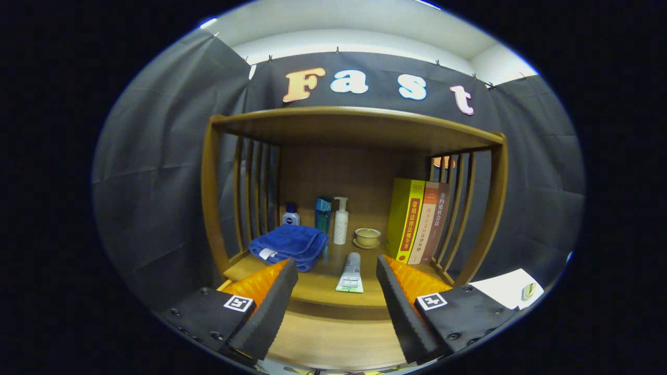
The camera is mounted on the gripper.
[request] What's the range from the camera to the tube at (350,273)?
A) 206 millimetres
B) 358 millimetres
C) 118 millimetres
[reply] B
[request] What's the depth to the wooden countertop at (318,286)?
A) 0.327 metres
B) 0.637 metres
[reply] A
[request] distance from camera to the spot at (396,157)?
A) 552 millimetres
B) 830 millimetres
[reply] A
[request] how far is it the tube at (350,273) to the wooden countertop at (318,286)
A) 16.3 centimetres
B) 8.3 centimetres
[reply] B
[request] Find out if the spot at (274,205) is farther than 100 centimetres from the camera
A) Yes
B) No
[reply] B
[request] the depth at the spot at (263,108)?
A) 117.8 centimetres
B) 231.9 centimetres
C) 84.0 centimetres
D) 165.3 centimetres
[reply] C
